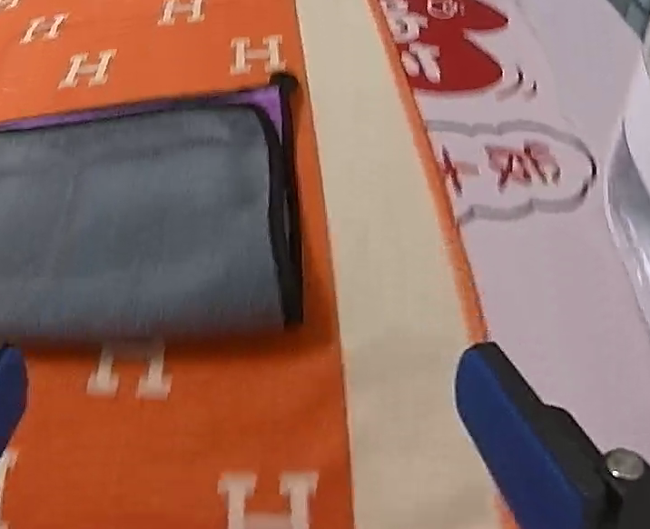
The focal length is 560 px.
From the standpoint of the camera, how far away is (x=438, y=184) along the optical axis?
1.131ft

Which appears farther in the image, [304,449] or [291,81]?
[291,81]

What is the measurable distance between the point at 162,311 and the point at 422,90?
0.257 m

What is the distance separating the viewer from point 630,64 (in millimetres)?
428

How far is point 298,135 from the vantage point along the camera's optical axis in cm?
37.2

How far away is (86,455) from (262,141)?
0.219 metres

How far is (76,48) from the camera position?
450mm

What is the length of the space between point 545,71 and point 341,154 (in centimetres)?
20.2

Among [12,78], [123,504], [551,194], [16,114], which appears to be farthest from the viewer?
[12,78]

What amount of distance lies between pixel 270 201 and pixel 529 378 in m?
0.173

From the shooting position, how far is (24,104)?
405 mm

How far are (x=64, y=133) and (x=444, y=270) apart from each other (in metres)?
0.282

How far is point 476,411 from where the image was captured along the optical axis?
0.363 ft

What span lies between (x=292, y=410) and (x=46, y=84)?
1.160ft

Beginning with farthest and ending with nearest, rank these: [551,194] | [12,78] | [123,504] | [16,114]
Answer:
[12,78], [16,114], [551,194], [123,504]

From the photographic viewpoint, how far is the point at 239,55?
1.415 feet

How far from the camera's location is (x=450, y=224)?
32.7cm

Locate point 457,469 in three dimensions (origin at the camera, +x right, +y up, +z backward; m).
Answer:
(0.064, -0.096, -0.244)

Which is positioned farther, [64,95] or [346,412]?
[64,95]

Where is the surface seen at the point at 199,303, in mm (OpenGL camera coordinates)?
(-61, -20, -269)

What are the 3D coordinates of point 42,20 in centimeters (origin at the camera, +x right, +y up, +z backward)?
(-29.4, 25.3, -48.7)

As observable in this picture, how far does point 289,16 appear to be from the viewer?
46.6 cm

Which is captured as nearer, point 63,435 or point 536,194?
point 63,435
